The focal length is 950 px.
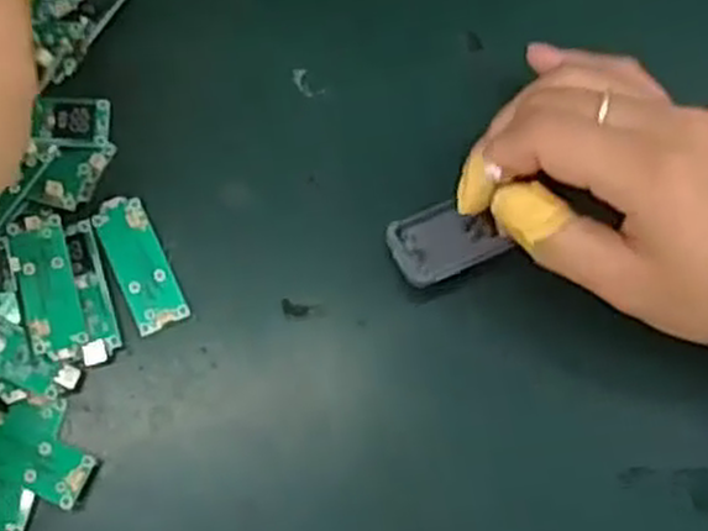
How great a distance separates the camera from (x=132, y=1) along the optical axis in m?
0.359

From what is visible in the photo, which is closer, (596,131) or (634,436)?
(596,131)

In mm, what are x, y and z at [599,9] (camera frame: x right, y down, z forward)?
(97, -102, 378)

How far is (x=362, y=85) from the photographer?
361 millimetres

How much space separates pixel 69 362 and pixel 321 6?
167 millimetres

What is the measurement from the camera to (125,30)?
358mm

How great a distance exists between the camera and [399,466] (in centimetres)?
33.1

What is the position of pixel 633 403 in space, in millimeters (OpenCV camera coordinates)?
(94, 46, 331)

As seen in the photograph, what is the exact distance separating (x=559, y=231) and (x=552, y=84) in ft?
0.161

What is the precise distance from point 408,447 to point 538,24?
0.171 meters

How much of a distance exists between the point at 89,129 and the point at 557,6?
189 mm

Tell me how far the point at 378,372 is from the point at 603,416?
3.05 inches

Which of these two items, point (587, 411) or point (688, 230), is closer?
point (688, 230)

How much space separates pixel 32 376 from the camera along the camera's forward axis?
32.4cm

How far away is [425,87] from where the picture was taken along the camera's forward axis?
1.187 ft

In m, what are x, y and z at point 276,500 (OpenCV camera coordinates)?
(-0.027, 0.079, 0.324)

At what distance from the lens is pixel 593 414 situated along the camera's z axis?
33.1cm

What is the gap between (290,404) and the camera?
13.07 inches

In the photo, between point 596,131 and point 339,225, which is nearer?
point 596,131

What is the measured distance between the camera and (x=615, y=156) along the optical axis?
281 millimetres

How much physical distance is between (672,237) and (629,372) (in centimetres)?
6.5
